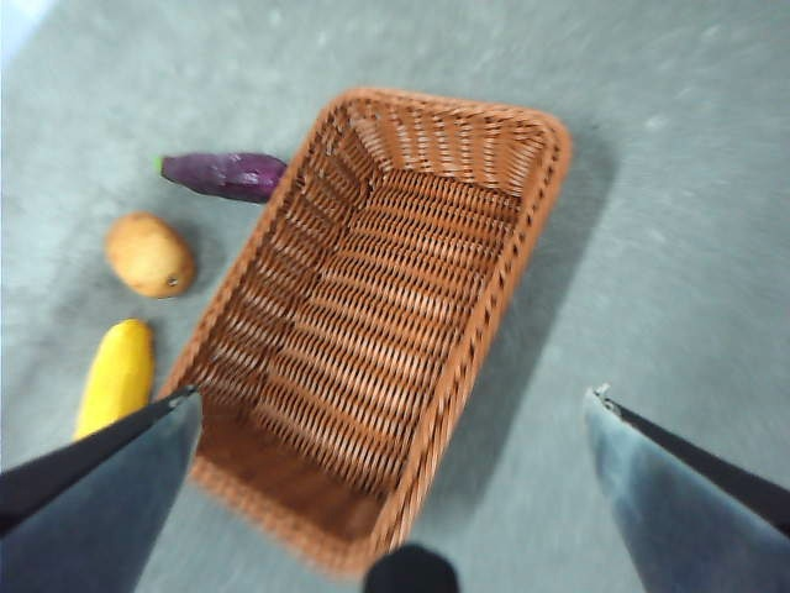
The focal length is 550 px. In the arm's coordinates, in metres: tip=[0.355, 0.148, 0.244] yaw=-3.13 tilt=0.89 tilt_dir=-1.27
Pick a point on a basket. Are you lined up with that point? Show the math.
Basket: pixel (382, 309)
Spot straight below the gripper: (526, 508)
Error right in the picture ≈ -0.086 m
Error up in the picture ≈ 0.132 m
Picture right, in the arm's axes = (cos(yaw), sin(yaw)) = (cos(-3.13), sin(-3.13)) = (-1.000, -0.012)
Picture up, in the arm's axes = (-sin(yaw), cos(yaw)) = (0.012, -1.000)
Move = error right × picture right + error up × picture up = -0.086 × (-1.000, -0.012) + 0.132 × (0.012, -1.000) = (0.088, -0.131) m
Target = tip + move = (0.355, 0.148) + (0.088, -0.131) = (0.443, 0.017) m
Distance to move = √(0.088² + (-0.131)²) = 0.158 m
Lined up (within 0.02 m)? 0.158 ≥ 0.02, so no
